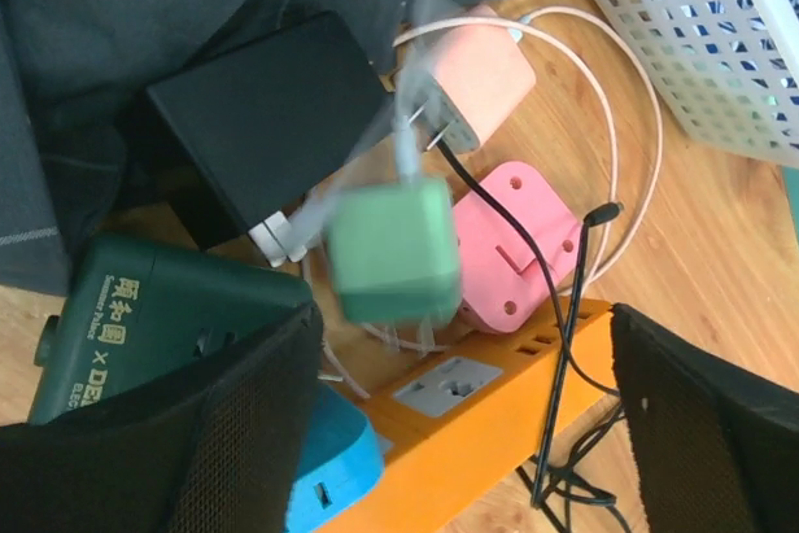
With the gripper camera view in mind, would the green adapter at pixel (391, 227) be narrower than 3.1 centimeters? No
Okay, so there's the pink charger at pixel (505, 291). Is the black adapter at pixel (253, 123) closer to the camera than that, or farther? closer
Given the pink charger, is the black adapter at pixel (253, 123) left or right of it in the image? left
